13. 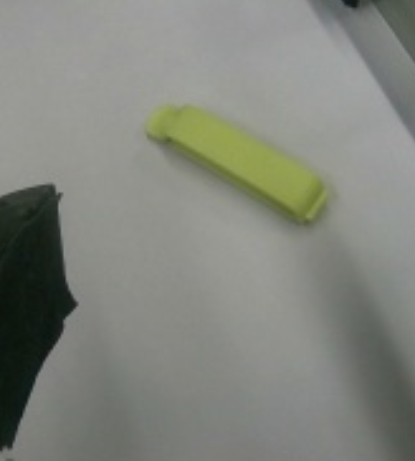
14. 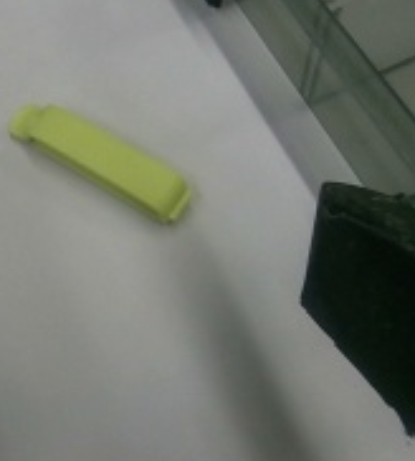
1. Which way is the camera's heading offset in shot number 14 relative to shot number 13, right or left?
right
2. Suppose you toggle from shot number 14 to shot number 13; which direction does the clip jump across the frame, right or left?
right
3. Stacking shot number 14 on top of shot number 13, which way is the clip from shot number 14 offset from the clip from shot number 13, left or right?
left
